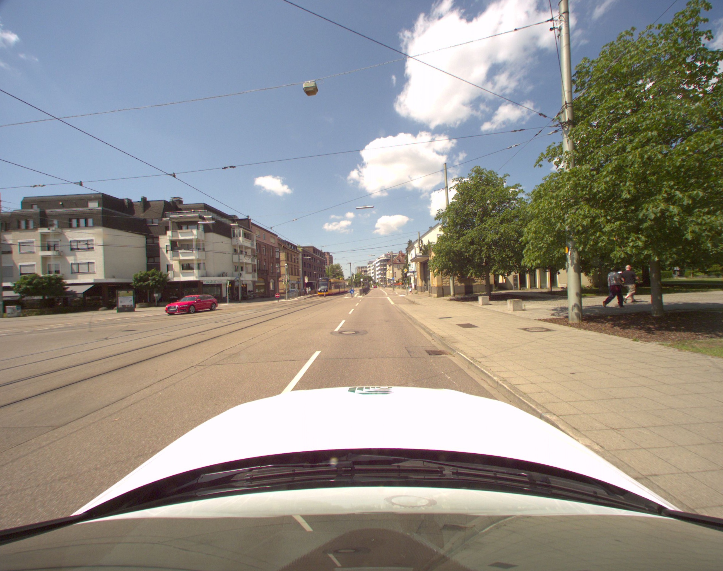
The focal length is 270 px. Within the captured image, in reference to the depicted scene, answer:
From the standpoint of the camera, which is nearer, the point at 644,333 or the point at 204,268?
the point at 644,333

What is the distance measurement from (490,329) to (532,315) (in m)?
3.75

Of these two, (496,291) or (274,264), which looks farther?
(274,264)

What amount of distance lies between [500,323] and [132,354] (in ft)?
35.7

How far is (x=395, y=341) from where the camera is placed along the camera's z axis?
7.48 meters

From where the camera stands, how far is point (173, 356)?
6.82 meters

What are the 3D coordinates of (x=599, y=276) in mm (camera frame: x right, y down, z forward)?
(22739, -747, 26382)

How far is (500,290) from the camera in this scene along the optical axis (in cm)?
2684

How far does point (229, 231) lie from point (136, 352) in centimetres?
4070

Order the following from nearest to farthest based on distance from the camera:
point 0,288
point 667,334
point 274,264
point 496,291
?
point 667,334 < point 496,291 < point 0,288 < point 274,264

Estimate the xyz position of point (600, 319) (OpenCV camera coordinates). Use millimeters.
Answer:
(7485, 1140, 8651)

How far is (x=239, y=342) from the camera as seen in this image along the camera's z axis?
8.07 metres

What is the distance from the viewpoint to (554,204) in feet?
24.6

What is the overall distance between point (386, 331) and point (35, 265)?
47.3 meters

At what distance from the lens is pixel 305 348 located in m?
6.90

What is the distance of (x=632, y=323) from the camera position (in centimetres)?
767

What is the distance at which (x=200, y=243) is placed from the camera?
38.6m

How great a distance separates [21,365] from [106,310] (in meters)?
32.0

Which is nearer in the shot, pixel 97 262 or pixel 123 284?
pixel 97 262

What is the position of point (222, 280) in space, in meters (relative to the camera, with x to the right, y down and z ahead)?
(-20.85, -0.49, 39.07)

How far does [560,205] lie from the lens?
7970 millimetres

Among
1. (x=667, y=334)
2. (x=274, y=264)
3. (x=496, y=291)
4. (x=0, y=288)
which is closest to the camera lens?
(x=667, y=334)

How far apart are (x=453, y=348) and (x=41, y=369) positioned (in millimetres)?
9330
